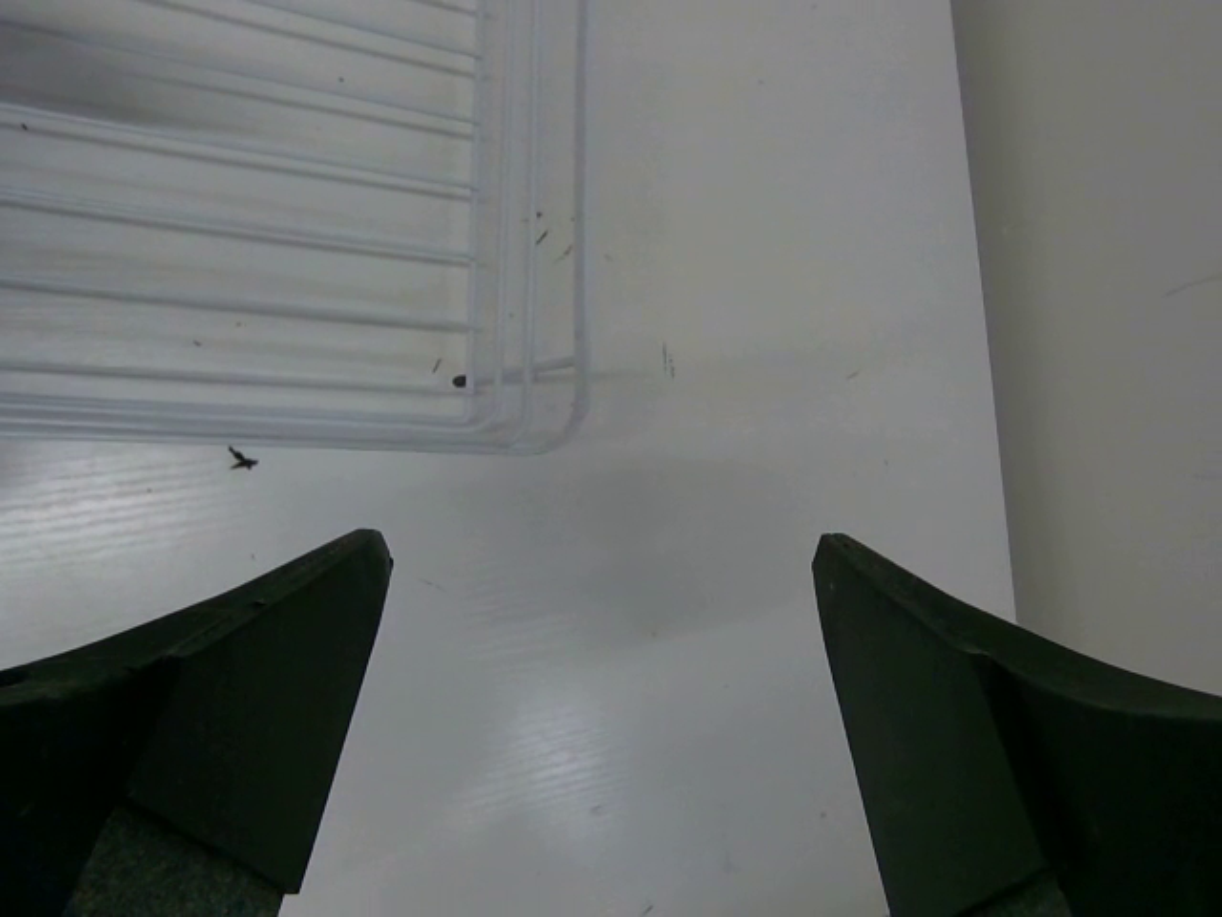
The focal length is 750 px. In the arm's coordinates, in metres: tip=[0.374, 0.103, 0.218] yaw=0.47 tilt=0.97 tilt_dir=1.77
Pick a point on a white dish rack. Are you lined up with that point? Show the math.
White dish rack: at (294, 218)
Where the gripper would land, going straight down: (451, 515)
Offset right in the image ≈ -0.068 m
Offset up in the image ≈ 0.124 m
Image right, in the arm's axes = (cos(yaw), sin(yaw)) = (cos(0.47), sin(0.47)) = (0.892, 0.453)
Image up, in the arm's axes = (-sin(yaw), cos(yaw)) = (-0.453, 0.892)
Move = offset right * image right + offset up * image up = -0.068 * (0.892, 0.453) + 0.124 * (-0.453, 0.892) = (-0.117, 0.080) m
New position = tip + move = (0.374, 0.103) + (-0.117, 0.080) = (0.257, 0.183) m
Distance to move = sqrt((-0.117)^2 + 0.080^2) = 0.142 m
Lined up (within 0.02 m)? 0.142 >= 0.02, so no
